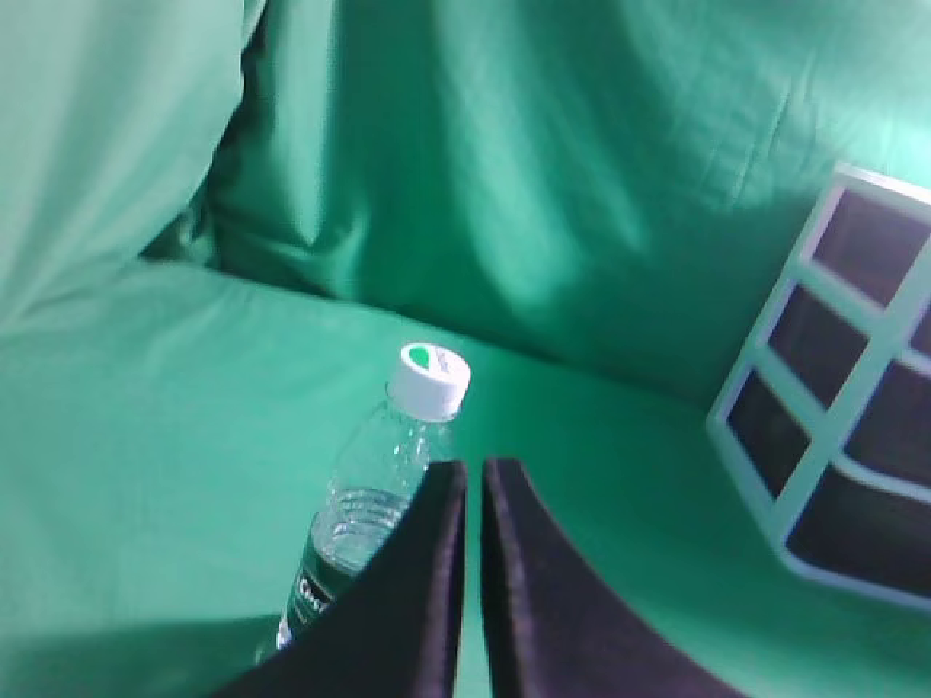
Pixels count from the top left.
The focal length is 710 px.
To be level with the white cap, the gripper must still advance 15 centimeters.
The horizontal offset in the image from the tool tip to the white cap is 2 centimeters to the left.
